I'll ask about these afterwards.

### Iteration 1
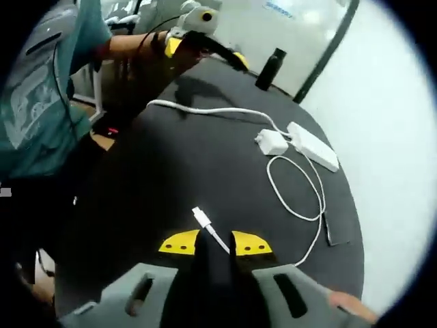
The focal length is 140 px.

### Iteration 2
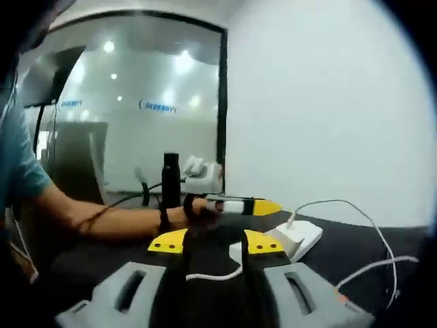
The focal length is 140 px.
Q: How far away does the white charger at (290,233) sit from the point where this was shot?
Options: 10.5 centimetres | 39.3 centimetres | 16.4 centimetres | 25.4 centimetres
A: 16.4 centimetres
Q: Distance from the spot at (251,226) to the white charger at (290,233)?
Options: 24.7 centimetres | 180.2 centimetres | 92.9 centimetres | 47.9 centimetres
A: 24.7 centimetres
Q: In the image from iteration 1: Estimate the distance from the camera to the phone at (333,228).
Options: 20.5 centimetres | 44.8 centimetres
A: 20.5 centimetres
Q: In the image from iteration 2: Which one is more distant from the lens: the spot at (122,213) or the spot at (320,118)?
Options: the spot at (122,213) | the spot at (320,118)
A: the spot at (320,118)
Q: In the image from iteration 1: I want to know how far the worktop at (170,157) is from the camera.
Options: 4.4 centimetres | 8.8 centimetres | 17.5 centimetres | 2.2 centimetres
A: 17.5 centimetres
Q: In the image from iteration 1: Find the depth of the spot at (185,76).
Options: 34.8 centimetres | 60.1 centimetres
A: 34.8 centimetres
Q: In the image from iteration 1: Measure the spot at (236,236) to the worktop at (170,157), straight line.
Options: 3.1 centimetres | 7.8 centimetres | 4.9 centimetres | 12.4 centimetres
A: 12.4 centimetres
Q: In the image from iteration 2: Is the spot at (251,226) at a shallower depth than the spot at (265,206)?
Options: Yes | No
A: No
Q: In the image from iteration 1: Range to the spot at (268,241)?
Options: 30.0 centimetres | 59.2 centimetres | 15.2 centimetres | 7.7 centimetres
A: 15.2 centimetres
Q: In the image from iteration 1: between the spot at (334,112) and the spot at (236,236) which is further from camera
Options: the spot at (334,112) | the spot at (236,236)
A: the spot at (334,112)
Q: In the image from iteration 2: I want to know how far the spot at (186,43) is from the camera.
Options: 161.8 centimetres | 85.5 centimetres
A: 85.5 centimetres
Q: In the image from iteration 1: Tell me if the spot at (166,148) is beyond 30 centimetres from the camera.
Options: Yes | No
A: No
